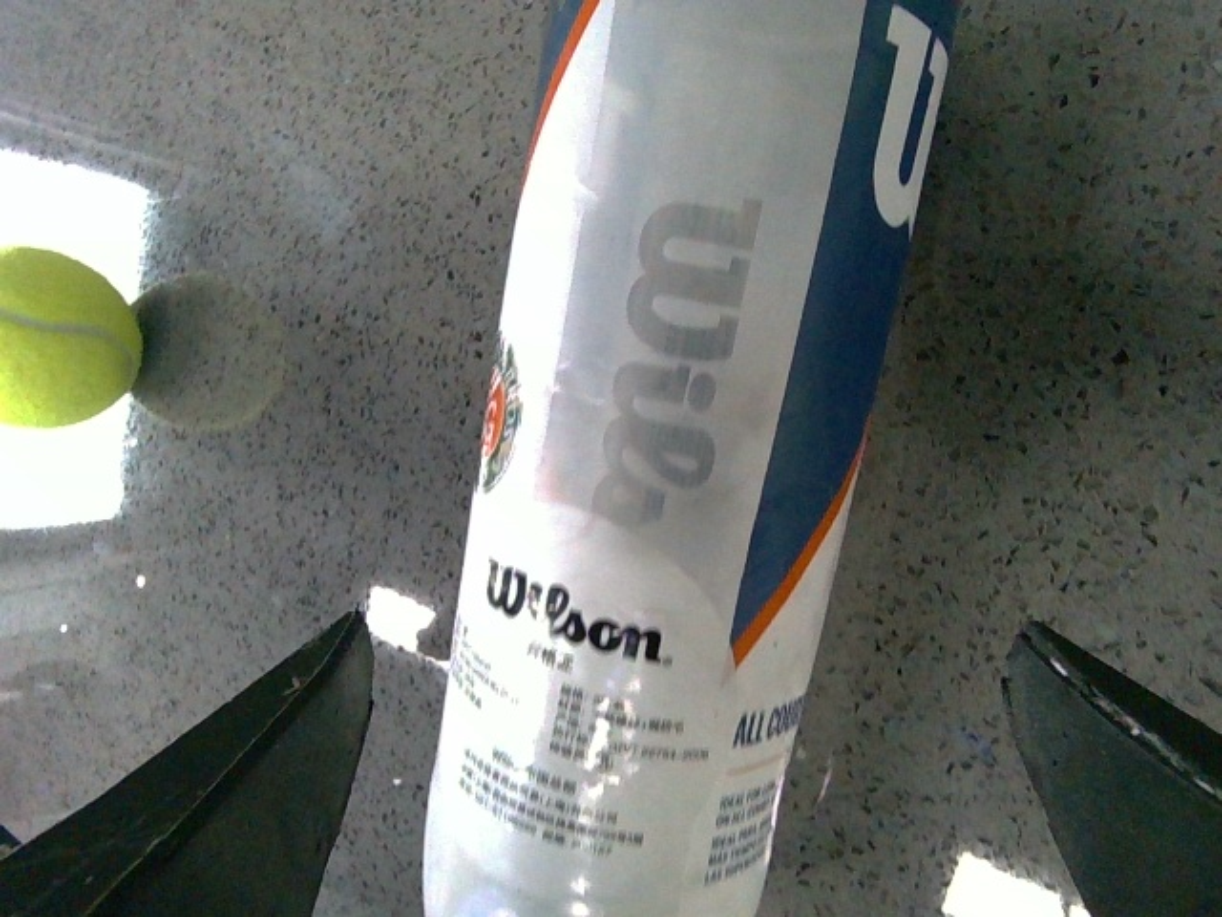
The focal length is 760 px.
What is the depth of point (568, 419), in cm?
11.8
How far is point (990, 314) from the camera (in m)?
0.156
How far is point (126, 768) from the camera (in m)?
0.315
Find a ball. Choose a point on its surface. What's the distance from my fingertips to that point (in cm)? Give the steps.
Where the fingertips would meet: at (671, 638), depth ≈ 10.0 cm
Ball: at (69, 333), depth ≈ 25.9 cm
Forward = object depth - fingertip depth = 25.9 - 10.0 = 15.9 cm
Right of the fingertips ≈ -19.4 cm
Down from the fingertips ≈ -6.9 cm
Total distance = √(forward² + right² + down²) = √(15.9² + (-19.4)² + (-6.9)²) = 26.0 cm
